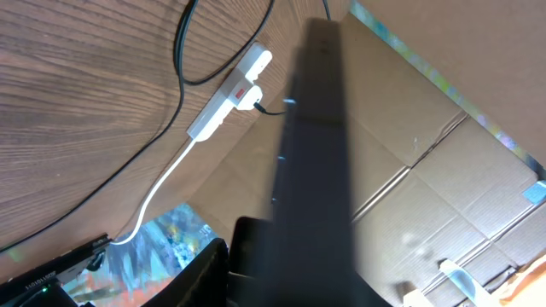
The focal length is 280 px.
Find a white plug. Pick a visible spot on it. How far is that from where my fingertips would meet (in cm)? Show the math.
Where the fingertips would meet: at (271, 252), depth ≈ 9.5 cm
White plug: at (237, 94), depth ≈ 46.4 cm
Ahead = object depth - fingertip depth = 46.4 - 9.5 = 36.9 cm
Right of the fingertips ≈ -6.0 cm
Down from the fingertips ≈ -13.4 cm
Straight-line distance = sqrt(ahead^2 + right^2 + down^2) = sqrt(36.9^2 + (-6.0)^2 + (-13.4)^2) = 39.7 cm
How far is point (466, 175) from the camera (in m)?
0.766
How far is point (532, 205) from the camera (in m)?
0.738
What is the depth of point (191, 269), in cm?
7.0
